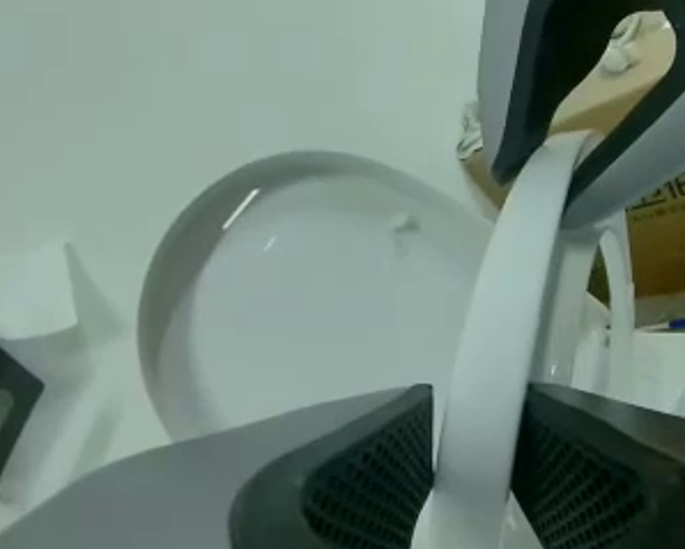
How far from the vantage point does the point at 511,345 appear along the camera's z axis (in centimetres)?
9.1

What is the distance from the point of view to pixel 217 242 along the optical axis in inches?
12.72

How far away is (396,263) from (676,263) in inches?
30.69

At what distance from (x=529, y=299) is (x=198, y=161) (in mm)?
486

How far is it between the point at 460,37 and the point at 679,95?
1037 millimetres

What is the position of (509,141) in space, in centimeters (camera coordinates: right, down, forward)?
(5.9, -4.9, 11.1)

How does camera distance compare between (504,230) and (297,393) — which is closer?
(504,230)

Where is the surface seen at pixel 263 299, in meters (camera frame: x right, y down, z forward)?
(-0.071, 0.023, 0.330)

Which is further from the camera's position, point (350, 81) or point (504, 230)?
point (350, 81)

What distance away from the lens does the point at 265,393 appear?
312 mm

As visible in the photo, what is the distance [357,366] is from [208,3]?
594 millimetres

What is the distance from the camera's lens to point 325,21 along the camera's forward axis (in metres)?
0.603

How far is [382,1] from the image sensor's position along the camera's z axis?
68.9 cm

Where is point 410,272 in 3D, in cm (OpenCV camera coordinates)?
(7.3, -0.2, 38.0)

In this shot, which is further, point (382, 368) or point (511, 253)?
point (382, 368)

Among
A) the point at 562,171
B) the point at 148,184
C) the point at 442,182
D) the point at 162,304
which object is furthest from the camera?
the point at 442,182

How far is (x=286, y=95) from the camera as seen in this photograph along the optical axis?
0.550m

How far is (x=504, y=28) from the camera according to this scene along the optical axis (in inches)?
3.58

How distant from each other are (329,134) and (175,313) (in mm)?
409

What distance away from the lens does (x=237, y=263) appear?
32.8 cm

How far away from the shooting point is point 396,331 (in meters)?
0.364

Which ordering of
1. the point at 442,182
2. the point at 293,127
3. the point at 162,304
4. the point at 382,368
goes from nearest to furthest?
1. the point at 162,304
2. the point at 382,368
3. the point at 293,127
4. the point at 442,182

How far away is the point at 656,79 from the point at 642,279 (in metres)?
0.589
